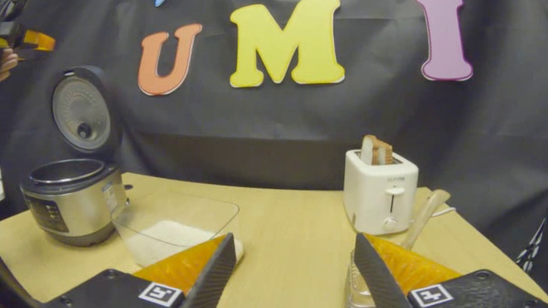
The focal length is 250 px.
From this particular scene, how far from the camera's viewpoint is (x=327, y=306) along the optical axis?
0.841 feet

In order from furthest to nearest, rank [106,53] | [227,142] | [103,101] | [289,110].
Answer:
[106,53] > [227,142] > [289,110] > [103,101]

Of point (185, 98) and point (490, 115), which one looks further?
point (185, 98)

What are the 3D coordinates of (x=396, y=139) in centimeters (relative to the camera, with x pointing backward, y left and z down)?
(-59.2, -32.2, -4.3)

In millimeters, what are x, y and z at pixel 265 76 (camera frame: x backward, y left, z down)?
(-688, 26, -258)

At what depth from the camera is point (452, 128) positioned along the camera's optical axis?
1.733 ft

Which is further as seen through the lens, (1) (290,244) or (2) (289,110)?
(2) (289,110)

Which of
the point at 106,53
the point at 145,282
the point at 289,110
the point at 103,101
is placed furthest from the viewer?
the point at 106,53

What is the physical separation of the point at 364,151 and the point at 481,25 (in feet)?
1.829

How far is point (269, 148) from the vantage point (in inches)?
28.31

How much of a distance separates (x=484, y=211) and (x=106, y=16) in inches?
73.31

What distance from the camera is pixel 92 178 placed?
0.373 metres

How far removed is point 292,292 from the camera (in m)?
0.293

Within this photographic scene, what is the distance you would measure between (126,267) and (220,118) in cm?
56.5

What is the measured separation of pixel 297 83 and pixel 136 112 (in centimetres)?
69.3

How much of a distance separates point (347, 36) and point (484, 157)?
541mm

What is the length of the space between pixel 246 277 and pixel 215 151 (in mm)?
528

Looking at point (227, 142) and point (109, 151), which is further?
point (227, 142)

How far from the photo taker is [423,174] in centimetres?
60.0

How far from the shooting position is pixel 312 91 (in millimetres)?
643

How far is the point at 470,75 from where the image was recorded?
18.15 inches

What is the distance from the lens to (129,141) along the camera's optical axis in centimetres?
94.1

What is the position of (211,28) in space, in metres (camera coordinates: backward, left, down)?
(-0.739, 0.227, -0.494)
